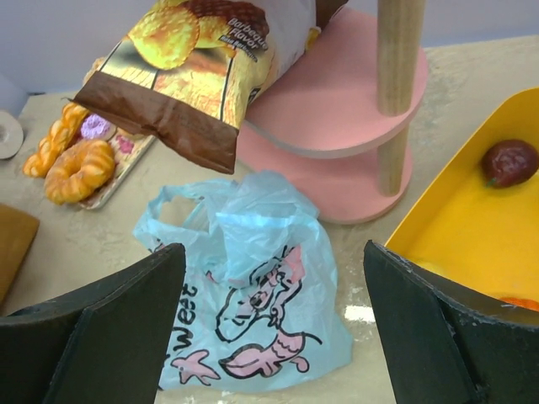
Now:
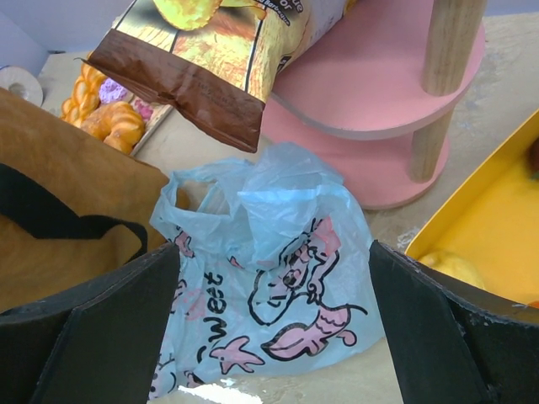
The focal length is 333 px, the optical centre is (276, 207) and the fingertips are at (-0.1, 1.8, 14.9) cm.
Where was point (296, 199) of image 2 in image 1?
[270, 225]
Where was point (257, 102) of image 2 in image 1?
[231, 128]
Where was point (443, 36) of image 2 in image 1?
[388, 66]
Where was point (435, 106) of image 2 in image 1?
[391, 125]
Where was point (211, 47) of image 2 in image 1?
[188, 83]
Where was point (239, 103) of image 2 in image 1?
[216, 131]
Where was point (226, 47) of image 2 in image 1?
[201, 82]
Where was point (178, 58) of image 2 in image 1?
[159, 93]
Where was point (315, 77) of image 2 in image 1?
[283, 106]
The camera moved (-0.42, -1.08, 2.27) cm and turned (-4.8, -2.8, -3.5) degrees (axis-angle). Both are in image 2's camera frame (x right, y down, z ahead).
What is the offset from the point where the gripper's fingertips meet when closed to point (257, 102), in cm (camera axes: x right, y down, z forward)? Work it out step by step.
In image 1: (231, 128)
Lens distortion: small
Corrected for the turn = (231, 128) rotated by (4.8, 2.8, 3.5) degrees = (252, 96)
Parallax in y = 96 - 102 = -6 px, too small to triangulate
Depth by eye: about 22.7 cm
Right of the camera = (x - centre x) * depth / focal length = (257 - 276) * 22.7 / 333 = -1.3 cm
Down from the camera = (y - centre y) * depth / focal length = (102 - 207) * 22.7 / 333 = -7.2 cm
From the fingertips = (right, down, depth) - fingertips = (-1.3, -7.2, 22.7) - (-0.1, 1.8, 14.9) = (-1.2, -9.0, 7.8) cm
Between the fingers? no
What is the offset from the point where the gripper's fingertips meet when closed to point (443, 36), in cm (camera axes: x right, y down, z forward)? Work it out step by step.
In image 1: (388, 66)
Lens distortion: small
Corrected for the turn = (388, 66) rotated by (4.8, 2.8, 3.5) degrees = (421, 37)
Parallax in x = 421 - 443 = -22 px
Pixels from centre = 421 - 276 = 145 px
Depth = (focal length * move right - pixels from centre * move ahead) / parallax = (333 * (-0.42) - 145 * 2.27) / (-22) = (-139.86 - 329.15) / (-22) = -469.01 / (-22) = 21.3 cm
Right of the camera: about 10.9 cm
Down from the camera: about -11.1 cm
From the fingertips = (right, down, depth) - fingertips = (10.9, -11.1, 21.3) - (-0.1, 1.8, 14.9) = (11.0, -12.9, 6.4) cm
Between the fingers? no
